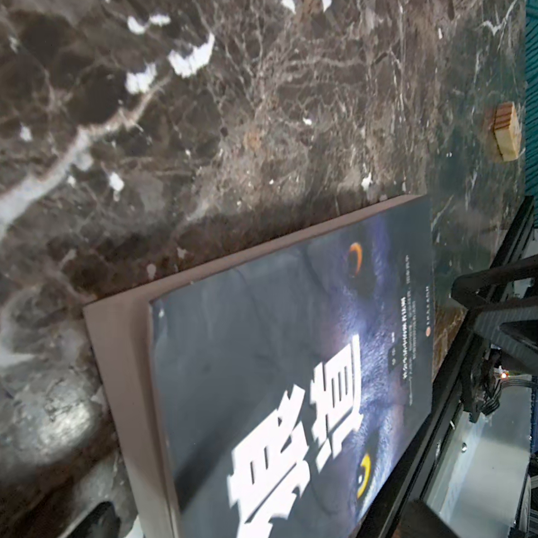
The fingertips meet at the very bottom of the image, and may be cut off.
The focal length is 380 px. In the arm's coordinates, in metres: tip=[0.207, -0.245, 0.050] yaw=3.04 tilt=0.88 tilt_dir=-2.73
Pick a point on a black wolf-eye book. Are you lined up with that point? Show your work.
Black wolf-eye book: pixel (265, 355)
Where the gripper would land if it went straight down: (204, 493)
Gap right in the picture ≈ 0.026 m
Gap up in the picture ≈ 0.034 m
Picture right, in the arm's axes = (cos(yaw), sin(yaw)) = (cos(3.04), sin(3.04)) = (-0.995, 0.101)
Picture up, in the arm's axes = (-sin(yaw), cos(yaw)) = (-0.101, -0.995)
Move = gap right · picture right + gap up · picture up = 0.026 · (-0.995, 0.101) + 0.034 · (-0.101, -0.995) = (-0.029, -0.031) m
New position = tip + move = (0.207, -0.245) + (-0.029, -0.031) = (0.178, -0.276) m
Distance to move = √((-0.029)² + (-0.031)²) = 0.042 m
Lined up (within 0.02 m)? 0.042 ≥ 0.02, so no
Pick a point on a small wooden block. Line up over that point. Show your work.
Small wooden block: pixel (507, 124)
Where the gripper would land if it went straight down: (204, 493)
Gap right in the picture ≈ 0.398 m
Gap up in the picture ≈ 0.202 m
Picture right, in the arm's axes = (cos(yaw), sin(yaw)) = (cos(3.04), sin(3.04)) = (-0.995, 0.101)
Picture up, in the arm's axes = (-sin(yaw), cos(yaw)) = (-0.101, -0.995)
Move = gap right · picture right + gap up · picture up = 0.398 · (-0.995, 0.101) + 0.202 · (-0.101, -0.995) = (-0.416, -0.161) m
New position = tip + move = (0.207, -0.245) + (-0.416, -0.161) = (-0.209, -0.406) m
Distance to move = √((-0.416)² + (-0.161)²) = 0.446 m
Lined up before the move (within 0.02 m)? 0.446 ≥ 0.02, so no
